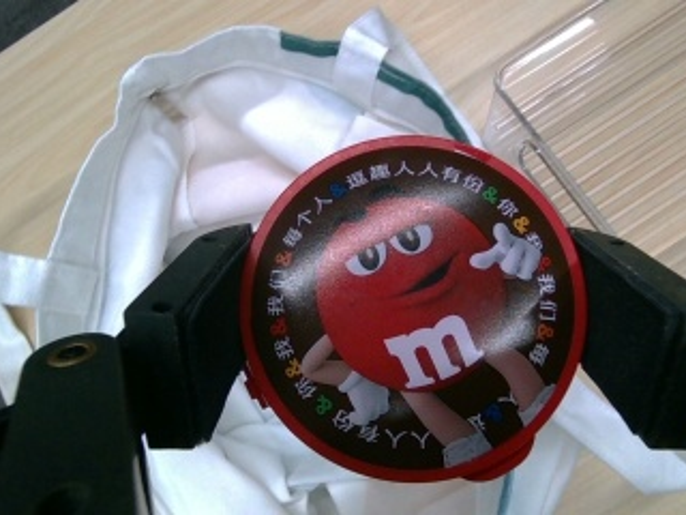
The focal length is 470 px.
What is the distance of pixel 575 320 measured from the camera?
0.08 metres

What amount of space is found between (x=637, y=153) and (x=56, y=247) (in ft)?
1.09

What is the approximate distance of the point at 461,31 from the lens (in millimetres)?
309

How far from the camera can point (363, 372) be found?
77 millimetres

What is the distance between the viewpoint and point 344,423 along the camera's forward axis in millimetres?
77

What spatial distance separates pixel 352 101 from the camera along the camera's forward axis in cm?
25.7

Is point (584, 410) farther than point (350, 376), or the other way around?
point (584, 410)

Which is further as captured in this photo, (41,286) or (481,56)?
(481,56)

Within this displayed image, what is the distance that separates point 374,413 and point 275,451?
209 mm

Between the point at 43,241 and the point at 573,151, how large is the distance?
1.206 ft

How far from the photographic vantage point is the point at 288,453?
0.26 meters

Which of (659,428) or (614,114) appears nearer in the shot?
(659,428)

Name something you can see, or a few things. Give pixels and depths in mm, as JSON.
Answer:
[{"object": "open white cloth bag", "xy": [200, 138], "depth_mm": 312}, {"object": "round red tin", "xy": [414, 307], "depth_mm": 77}]

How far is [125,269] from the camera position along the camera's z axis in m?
0.27

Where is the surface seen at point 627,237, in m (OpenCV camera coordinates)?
(0.175, -0.013, 0.273)

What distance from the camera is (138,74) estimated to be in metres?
0.24

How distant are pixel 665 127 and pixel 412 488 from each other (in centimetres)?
26.8

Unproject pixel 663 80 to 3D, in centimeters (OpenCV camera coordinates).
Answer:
(20.5, -11.3, 28.1)
